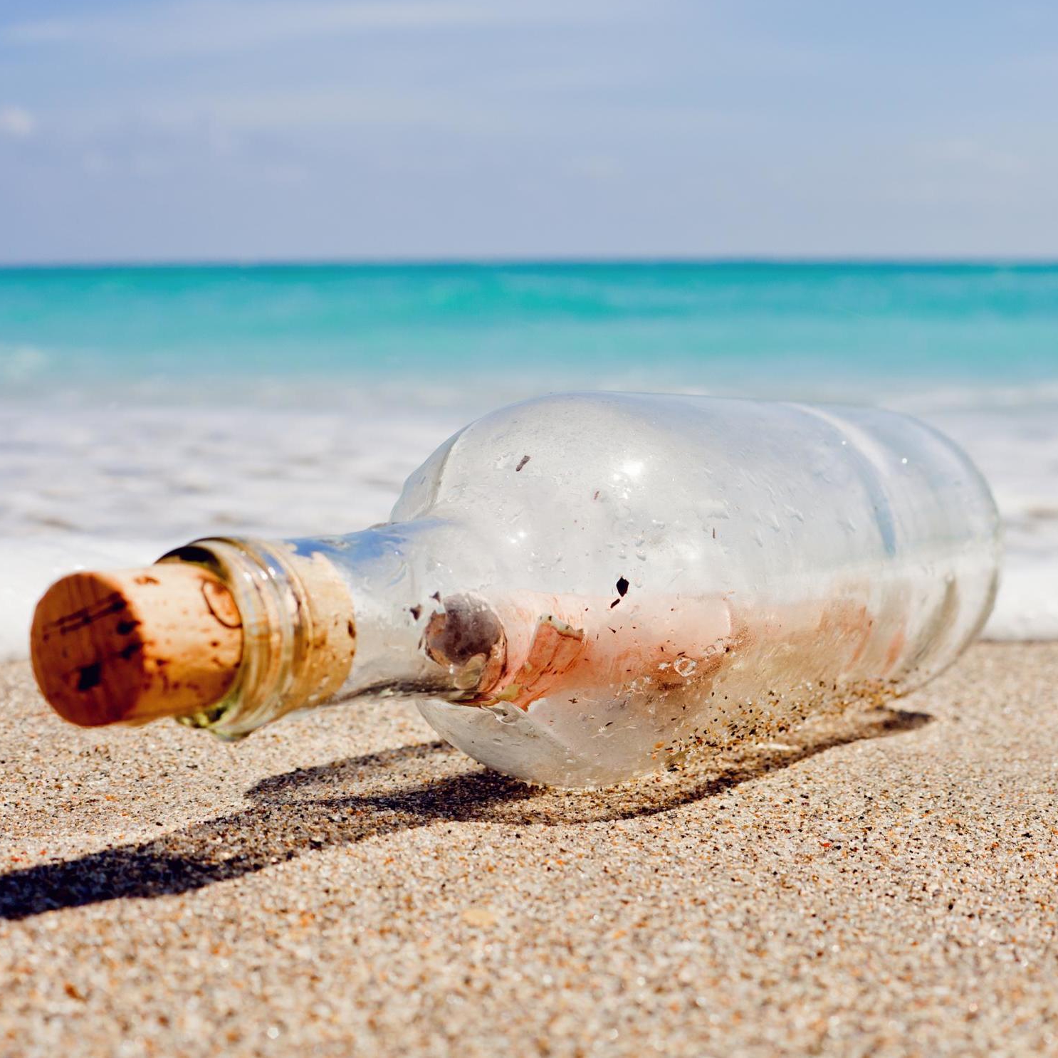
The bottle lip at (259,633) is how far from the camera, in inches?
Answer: 12.4
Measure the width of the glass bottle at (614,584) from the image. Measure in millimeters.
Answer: 74
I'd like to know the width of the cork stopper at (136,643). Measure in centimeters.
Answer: 2.3
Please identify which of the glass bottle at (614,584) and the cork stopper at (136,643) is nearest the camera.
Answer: cork stopper
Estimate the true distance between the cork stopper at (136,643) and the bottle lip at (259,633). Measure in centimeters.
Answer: 1.9
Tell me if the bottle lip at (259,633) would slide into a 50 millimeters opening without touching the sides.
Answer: Yes.
